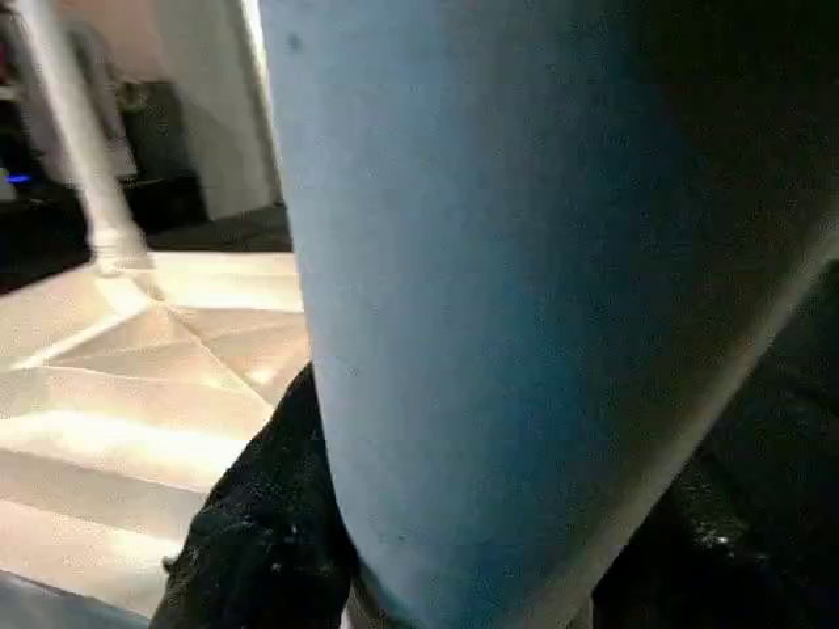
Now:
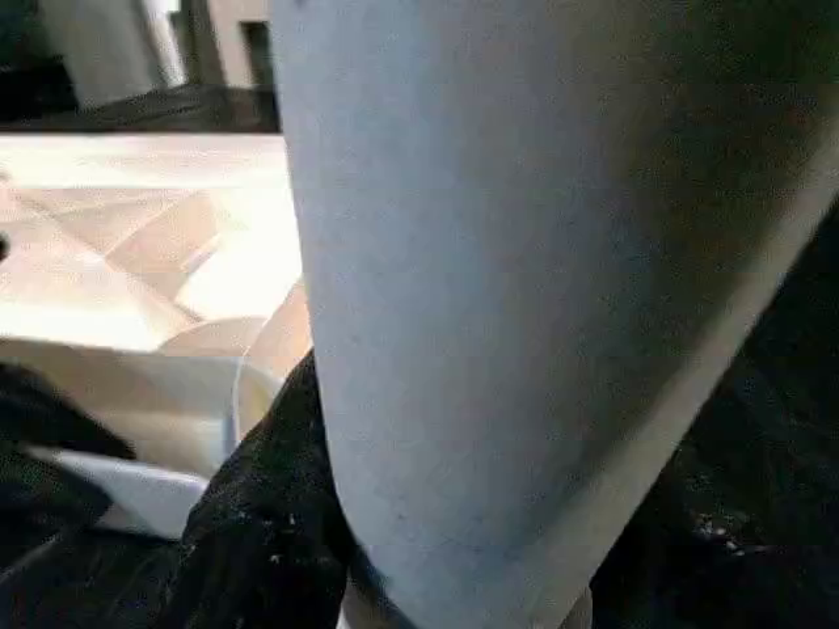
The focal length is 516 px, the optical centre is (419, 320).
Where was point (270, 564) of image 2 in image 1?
on the gripper
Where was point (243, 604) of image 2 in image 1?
on the gripper
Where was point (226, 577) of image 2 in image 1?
on the gripper
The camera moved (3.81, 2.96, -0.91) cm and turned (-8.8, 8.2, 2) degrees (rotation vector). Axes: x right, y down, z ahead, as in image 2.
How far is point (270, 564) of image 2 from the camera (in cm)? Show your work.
Same point in image 1: it moves with the camera, so can't triangulate
Estimated depth ≈ 6.4 cm
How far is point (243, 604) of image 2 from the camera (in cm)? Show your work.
Same point in image 1: it moves with the camera, so can't triangulate
Estimated depth ≈ 6.0 cm
